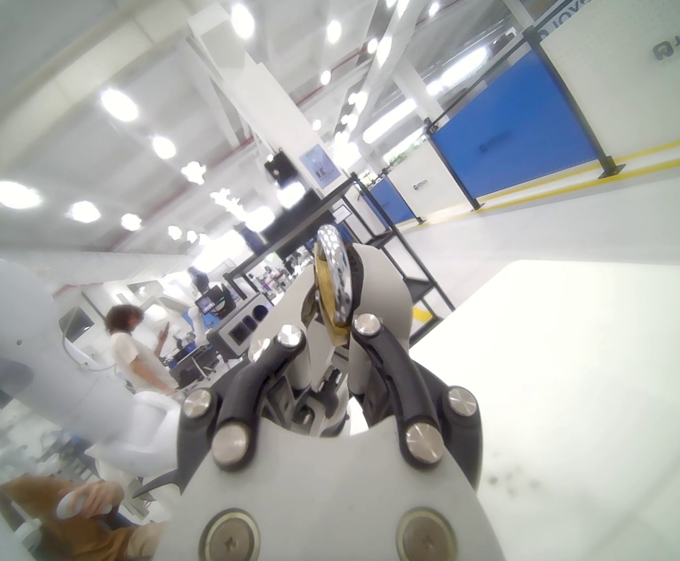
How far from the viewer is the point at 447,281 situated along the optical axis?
2257 millimetres

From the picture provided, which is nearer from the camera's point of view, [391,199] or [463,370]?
[463,370]

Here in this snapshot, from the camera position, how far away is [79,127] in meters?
2.815

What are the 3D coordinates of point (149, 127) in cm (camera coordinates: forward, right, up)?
(351.9, -281.2, 224.4)

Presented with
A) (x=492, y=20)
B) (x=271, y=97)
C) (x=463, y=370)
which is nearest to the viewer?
(x=463, y=370)

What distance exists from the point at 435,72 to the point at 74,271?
27.311ft

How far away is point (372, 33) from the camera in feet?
14.379

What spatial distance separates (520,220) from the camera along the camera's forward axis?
213.5cm

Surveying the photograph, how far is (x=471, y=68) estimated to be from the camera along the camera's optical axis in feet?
16.257

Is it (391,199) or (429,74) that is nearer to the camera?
(391,199)

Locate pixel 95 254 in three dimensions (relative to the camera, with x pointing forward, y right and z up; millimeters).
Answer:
(4764, -4792, 493)

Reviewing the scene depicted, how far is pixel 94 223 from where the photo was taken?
4361 mm

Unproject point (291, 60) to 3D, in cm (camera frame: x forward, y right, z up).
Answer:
(390.2, -79.2, 358.3)

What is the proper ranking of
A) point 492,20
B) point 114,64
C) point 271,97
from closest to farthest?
point 114,64, point 271,97, point 492,20

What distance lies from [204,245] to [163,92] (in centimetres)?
371.7

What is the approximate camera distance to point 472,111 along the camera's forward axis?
2263mm

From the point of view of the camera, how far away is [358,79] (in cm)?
520.7

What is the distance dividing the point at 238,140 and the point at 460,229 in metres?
4.631

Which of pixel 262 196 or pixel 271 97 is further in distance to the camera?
pixel 262 196

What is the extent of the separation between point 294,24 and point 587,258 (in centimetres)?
453.4

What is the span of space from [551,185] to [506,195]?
0.551m

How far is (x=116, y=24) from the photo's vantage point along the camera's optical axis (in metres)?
2.179

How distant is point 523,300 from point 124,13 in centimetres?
404.8
